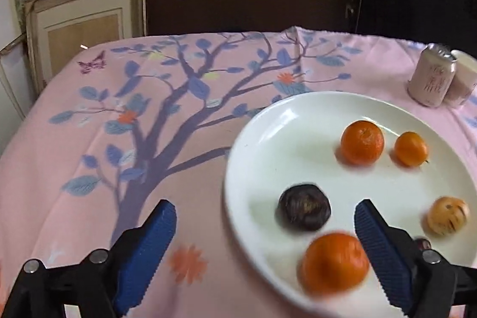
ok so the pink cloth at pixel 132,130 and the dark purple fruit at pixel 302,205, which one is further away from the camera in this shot pink cloth
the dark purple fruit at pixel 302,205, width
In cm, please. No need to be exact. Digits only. 4
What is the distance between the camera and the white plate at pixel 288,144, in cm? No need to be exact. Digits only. 27
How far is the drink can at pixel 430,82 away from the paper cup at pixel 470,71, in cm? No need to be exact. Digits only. 8
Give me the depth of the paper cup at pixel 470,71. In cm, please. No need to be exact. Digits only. 31
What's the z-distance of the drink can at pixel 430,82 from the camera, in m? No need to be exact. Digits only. 0.34
